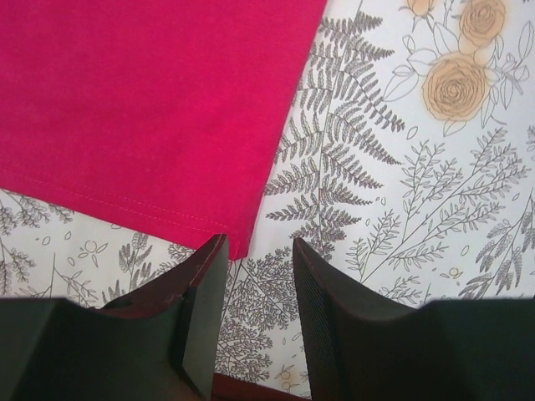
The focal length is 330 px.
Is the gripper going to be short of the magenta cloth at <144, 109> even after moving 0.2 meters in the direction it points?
no
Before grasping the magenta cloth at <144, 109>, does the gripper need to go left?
yes
